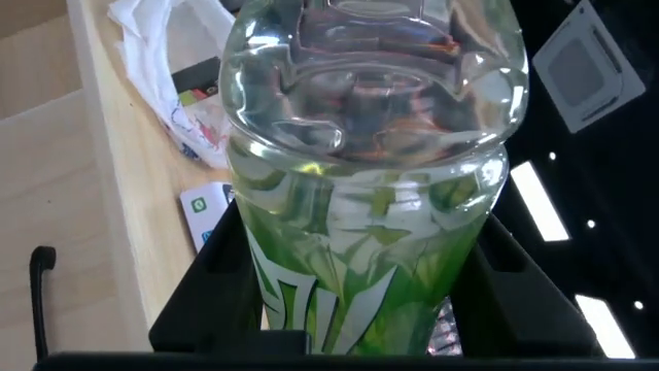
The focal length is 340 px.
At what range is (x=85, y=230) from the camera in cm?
34.9

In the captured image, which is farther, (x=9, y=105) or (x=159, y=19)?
(x=9, y=105)

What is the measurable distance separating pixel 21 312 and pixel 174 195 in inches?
7.43

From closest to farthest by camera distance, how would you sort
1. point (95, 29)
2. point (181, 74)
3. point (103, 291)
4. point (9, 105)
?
point (103, 291) < point (95, 29) < point (181, 74) < point (9, 105)

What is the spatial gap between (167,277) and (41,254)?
0.420ft

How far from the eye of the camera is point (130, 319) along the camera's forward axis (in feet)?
1.037

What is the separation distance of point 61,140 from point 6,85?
0.951m

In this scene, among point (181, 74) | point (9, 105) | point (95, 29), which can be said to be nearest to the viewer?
point (95, 29)

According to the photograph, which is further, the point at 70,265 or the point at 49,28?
the point at 49,28

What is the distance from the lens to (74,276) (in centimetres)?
33.8

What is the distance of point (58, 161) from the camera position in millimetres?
376

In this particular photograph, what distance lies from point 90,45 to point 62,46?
87.8 cm

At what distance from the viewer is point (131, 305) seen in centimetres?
31.9

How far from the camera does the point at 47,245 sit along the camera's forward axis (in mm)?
354

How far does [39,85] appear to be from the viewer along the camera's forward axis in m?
0.995

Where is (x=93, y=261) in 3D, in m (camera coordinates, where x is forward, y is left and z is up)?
(0.339, 0.241, -0.079)

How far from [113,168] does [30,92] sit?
954 millimetres

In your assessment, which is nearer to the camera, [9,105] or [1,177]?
[1,177]

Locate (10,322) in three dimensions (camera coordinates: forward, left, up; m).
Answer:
(0.341, 0.327, -0.142)

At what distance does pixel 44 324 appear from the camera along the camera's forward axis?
330 millimetres

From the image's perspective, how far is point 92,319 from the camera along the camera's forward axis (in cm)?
32.4

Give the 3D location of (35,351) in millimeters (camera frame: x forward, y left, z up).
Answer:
(328, 290, -166)

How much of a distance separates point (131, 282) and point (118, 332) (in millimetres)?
47
